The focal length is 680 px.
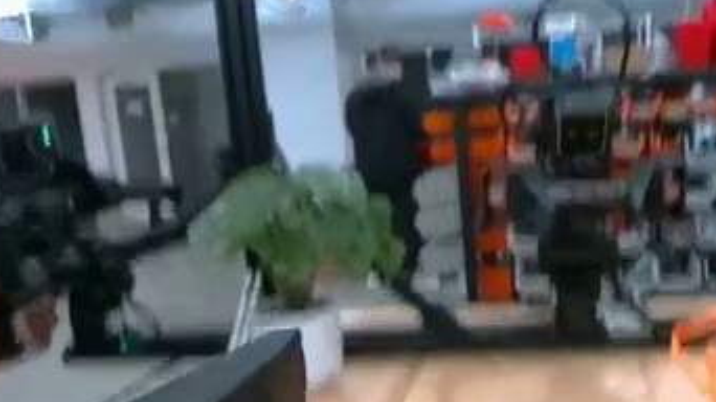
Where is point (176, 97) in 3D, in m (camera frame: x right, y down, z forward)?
(-1.276, -0.744, 5.256)

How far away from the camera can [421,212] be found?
10.512 feet

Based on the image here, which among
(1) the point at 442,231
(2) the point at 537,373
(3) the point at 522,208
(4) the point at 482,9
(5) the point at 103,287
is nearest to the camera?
(3) the point at 522,208

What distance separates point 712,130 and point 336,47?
332.8 cm

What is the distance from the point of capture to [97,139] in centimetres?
535.4

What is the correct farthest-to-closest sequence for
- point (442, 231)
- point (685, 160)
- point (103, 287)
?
point (442, 231)
point (685, 160)
point (103, 287)

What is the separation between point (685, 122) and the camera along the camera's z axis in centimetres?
227.6

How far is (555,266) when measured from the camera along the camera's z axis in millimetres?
730

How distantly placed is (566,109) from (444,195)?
2528mm

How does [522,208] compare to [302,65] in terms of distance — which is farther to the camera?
[302,65]

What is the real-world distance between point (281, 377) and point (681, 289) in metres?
2.543

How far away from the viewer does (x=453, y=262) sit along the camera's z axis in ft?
10.366

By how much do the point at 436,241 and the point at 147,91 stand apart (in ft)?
9.751

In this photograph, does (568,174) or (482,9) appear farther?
(482,9)

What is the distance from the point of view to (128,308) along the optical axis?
94.4 centimetres

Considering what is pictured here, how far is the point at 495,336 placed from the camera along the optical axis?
0.769 meters

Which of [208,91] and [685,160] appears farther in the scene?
[208,91]

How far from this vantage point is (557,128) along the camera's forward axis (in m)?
0.630

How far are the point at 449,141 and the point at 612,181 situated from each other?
258.4cm

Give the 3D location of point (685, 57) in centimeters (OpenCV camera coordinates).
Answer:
(118.2, -52.4, 230.5)

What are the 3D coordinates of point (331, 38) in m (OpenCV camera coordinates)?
(-0.163, -1.185, 5.135)

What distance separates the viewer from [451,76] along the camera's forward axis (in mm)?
3125

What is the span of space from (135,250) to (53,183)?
5.82 inches
